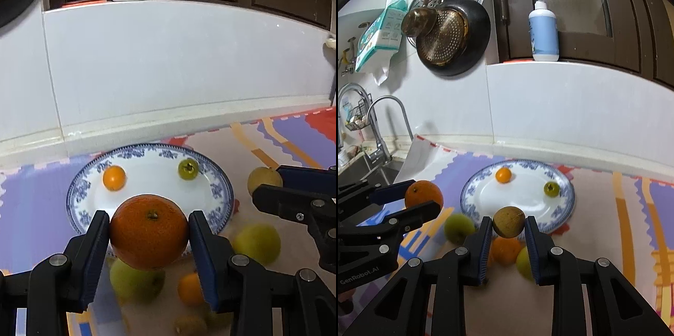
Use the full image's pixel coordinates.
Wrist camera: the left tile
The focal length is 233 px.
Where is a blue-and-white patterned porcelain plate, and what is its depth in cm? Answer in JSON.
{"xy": [212, 180], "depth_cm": 31.7}
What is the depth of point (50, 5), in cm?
29.9
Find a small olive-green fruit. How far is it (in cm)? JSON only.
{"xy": [188, 169], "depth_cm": 32.3}
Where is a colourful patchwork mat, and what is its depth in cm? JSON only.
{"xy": [30, 196], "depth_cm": 31.0}
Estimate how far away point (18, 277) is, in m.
0.068
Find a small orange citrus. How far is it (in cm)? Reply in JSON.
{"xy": [114, 177], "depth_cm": 30.9}
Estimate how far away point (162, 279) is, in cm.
18.7
